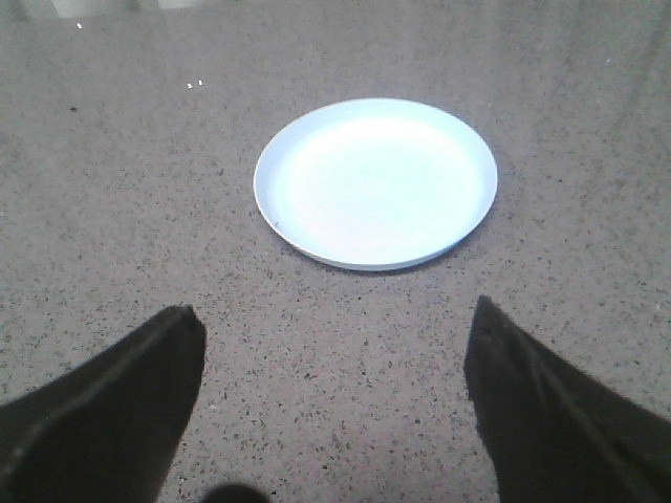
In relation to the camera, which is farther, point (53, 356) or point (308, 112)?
point (308, 112)

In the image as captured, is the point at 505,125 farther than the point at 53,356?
Yes

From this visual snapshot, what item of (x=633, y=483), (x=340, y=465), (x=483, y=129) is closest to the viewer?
(x=633, y=483)

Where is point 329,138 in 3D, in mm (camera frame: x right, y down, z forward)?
(-6, -78, 447)

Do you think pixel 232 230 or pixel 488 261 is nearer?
pixel 488 261

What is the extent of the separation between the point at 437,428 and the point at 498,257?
12.9 cm

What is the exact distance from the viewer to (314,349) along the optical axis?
318mm

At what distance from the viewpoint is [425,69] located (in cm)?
51.5

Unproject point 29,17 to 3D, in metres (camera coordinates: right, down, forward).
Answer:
(-0.392, -0.270, 0.663)

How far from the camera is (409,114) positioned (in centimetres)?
44.7

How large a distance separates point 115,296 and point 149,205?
0.086 meters

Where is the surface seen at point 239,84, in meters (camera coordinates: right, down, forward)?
(-0.098, -0.146, 0.521)

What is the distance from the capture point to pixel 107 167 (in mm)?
449

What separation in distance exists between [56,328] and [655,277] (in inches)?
15.48

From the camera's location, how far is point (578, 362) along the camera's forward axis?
0.989 ft

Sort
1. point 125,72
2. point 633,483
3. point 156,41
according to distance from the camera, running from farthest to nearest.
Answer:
point 156,41, point 125,72, point 633,483

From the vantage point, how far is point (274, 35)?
58.5 centimetres

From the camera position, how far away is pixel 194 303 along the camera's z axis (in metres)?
0.347

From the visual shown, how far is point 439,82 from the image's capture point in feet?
1.637

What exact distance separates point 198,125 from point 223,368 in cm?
25.3

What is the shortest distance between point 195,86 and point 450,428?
0.406 m

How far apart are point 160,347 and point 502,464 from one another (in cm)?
6.7

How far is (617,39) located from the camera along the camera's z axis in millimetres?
525
